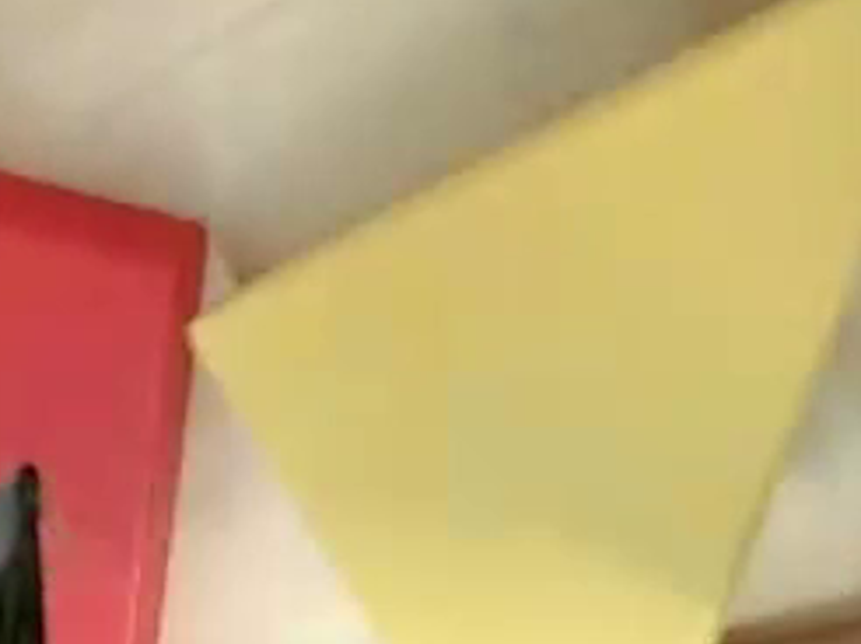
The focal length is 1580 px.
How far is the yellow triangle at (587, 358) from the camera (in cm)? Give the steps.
Actual span ≈ 3.8 cm
Edge pixels: (308, 253), (792, 436)
Span in pixels = sqrt((792 - 308)^2 + (436 - 253)^2) = 517 px
Distance from the camera = focal length * actual span / span in pixels = 1580 * 3.8 / 517 = 11.6 cm
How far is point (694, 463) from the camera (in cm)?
11.7
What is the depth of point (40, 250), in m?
0.140
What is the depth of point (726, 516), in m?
0.118
